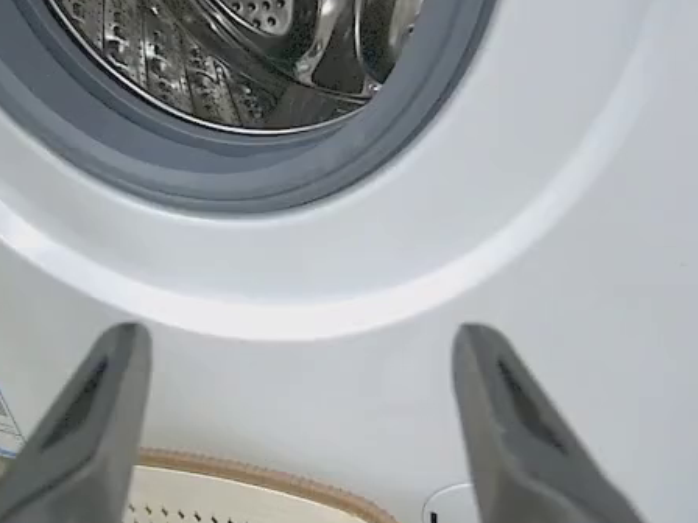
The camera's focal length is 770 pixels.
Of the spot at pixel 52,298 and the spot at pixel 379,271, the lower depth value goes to the spot at pixel 379,271.
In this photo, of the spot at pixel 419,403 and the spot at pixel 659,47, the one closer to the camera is the spot at pixel 659,47.
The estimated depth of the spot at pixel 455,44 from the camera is 35.6 cm.
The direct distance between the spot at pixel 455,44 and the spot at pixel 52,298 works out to 32.8 cm.
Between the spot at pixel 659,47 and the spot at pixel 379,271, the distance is 18.3 cm.
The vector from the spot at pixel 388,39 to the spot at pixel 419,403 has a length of 41.1 cm.
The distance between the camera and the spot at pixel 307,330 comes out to 46.3 cm.
